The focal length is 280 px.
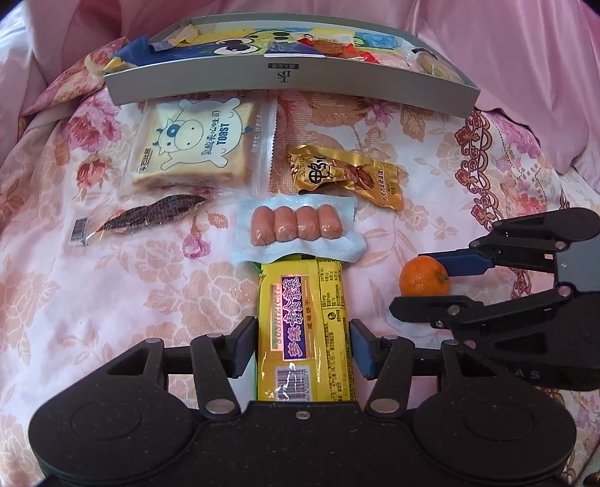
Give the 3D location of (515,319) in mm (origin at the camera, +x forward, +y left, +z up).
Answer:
(98, -95, -28)

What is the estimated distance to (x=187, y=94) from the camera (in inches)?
7.92

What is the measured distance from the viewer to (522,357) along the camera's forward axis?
82 millimetres

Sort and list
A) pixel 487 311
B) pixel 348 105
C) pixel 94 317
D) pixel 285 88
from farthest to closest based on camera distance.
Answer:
1. pixel 348 105
2. pixel 285 88
3. pixel 94 317
4. pixel 487 311

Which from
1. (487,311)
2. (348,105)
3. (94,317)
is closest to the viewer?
(487,311)

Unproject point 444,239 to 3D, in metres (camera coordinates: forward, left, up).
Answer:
(0.213, -0.118, 0.016)

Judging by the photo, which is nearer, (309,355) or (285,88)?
(309,355)

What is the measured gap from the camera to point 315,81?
0.19m

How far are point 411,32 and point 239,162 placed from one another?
1.236 ft

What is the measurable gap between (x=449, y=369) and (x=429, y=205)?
0.636 ft

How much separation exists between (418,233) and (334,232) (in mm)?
76

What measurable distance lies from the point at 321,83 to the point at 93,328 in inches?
9.67

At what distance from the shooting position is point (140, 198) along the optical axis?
0.679 feet

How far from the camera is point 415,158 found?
0.26 m

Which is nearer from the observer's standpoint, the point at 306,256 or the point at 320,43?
the point at 306,256

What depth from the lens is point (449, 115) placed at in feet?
0.77

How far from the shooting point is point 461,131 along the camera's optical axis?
0.790ft

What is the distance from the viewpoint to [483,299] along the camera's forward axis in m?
0.18

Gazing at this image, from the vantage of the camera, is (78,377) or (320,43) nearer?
(78,377)

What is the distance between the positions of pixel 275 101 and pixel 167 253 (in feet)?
0.52

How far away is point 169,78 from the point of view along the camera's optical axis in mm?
180

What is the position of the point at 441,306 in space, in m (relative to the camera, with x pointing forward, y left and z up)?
(0.143, -0.078, -0.027)

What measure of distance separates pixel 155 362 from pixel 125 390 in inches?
0.77
